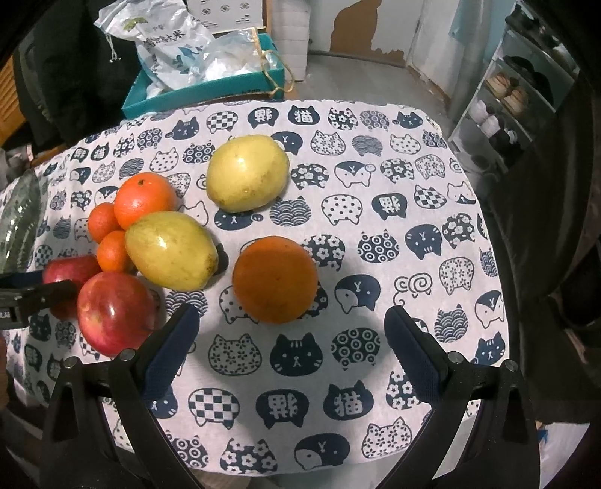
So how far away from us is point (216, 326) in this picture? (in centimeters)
18.0
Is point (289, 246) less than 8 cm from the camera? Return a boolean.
false
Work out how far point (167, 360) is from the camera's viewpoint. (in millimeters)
74
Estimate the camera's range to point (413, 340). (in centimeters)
7.7
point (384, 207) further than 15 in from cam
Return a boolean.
false
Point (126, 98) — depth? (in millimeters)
337
